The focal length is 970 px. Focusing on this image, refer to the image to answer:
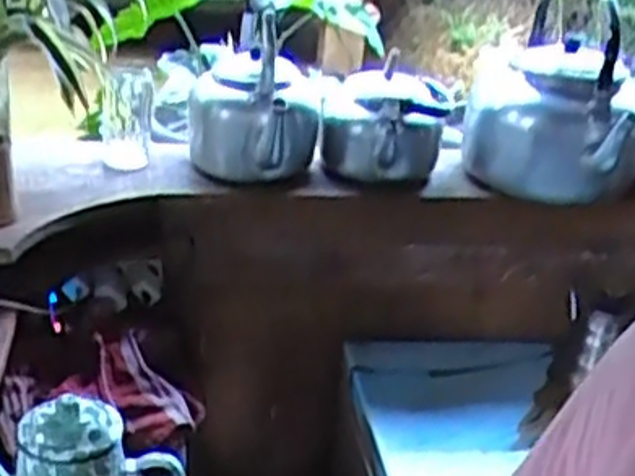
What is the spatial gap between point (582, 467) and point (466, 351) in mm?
1130

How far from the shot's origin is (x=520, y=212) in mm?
1457

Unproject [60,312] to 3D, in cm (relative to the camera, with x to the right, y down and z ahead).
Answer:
(-34.1, 9.9, 127.3)

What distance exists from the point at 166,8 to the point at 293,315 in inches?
63.76

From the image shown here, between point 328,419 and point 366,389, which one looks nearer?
point 366,389

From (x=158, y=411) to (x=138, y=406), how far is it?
0.083ft

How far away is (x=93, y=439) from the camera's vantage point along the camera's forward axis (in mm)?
842

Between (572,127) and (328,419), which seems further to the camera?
(328,419)

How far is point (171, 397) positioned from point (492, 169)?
0.550 meters

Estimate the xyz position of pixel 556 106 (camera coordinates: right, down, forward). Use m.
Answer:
(0.318, -0.176, 1.336)

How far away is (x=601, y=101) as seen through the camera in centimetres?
130.6

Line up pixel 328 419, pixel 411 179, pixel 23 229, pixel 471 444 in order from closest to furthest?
pixel 23 229
pixel 471 444
pixel 411 179
pixel 328 419

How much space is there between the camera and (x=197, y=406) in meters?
1.198

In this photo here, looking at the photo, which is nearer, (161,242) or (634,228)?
(161,242)

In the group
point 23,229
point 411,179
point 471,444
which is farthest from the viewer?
point 411,179

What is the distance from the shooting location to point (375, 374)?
1377mm

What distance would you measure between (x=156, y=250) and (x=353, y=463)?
50.2 cm

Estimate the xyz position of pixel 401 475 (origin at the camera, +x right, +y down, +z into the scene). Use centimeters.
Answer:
(10.1, 28.5, 117.9)

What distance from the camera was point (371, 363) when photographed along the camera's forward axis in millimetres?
1407

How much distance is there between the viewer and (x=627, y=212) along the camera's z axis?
148.2 cm

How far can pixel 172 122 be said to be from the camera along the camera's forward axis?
278.6 cm

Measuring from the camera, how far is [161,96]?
2.702m

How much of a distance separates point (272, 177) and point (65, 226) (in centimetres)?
28.6
